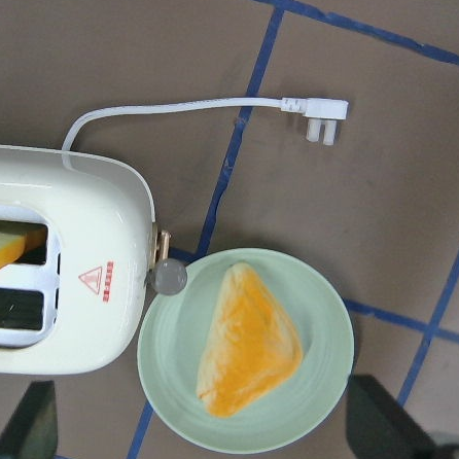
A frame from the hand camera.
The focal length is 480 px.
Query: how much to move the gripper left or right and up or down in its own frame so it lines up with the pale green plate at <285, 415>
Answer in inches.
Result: It's 4.1 in right and 6.4 in down in the gripper's frame.
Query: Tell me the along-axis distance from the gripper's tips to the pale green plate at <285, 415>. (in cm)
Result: That'd be 28.5 cm.
